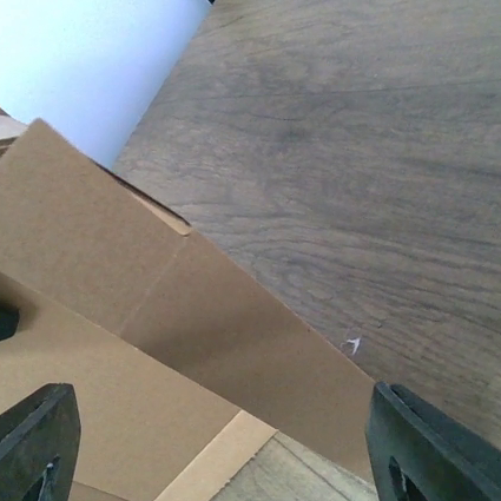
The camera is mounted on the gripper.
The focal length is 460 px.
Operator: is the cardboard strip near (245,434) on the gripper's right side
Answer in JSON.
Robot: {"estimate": true}
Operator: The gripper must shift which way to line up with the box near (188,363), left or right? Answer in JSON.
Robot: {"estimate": "left"}
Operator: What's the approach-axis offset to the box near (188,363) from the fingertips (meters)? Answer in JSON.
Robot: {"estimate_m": 0.044}
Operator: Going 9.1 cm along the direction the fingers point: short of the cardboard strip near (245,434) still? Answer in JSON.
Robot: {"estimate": true}
